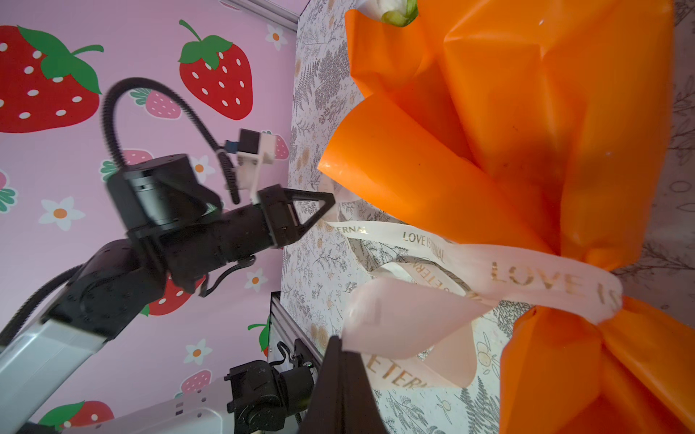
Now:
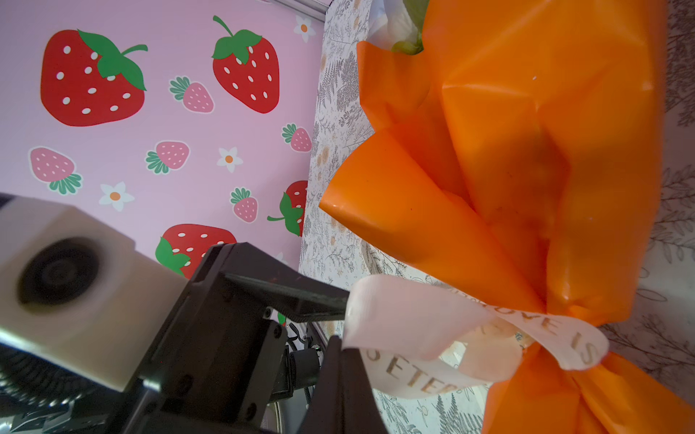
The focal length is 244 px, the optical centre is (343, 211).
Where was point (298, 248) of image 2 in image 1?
[280, 261]
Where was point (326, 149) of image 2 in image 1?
[306, 150]
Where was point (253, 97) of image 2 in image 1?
[225, 103]
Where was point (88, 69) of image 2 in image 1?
[29, 69]
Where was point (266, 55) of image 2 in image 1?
[238, 62]
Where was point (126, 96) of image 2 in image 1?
[76, 99]
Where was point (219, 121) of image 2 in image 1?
[187, 128]
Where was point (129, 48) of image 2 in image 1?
[81, 48]
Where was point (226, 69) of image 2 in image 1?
[194, 74]
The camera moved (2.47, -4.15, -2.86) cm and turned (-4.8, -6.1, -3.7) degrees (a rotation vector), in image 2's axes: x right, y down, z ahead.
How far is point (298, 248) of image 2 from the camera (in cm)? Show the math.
Same point in image 1: (280, 261)
Lens distortion: small
With the camera's turn undone = (280, 261) rotated by (4.8, 6.1, 3.7) degrees = (305, 236)
Shift in y = 236 - 248 = -12 px
Pixels from centre = 236 - 211 = 25 px
Depth = (focal length * move down - pixels from centre * move ahead) / shift = (244 * (-4.15) - 25 * (-2.86)) / (-12) = (-1012.6 - (-71.5)) / (-12) = -941.1 / (-12) = 78.4 cm
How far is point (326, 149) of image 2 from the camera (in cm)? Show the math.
Same point in image 1: (306, 150)
Lens distortion: small
With the camera's turn undone = (306, 150) rotated by (4.8, 6.1, 3.7) degrees = (336, 127)
Shift in y = 127 - 149 = -22 px
Pixels from centre = 127 - 211 = -84 px
Depth = (focal length * move down - pixels from centre * move ahead) / shift = (244 * (-4.15) - (-84) * (-2.86)) / (-22) = (-1012.6 - 240.24) / (-22) = -1252.84 / (-22) = 56.9 cm
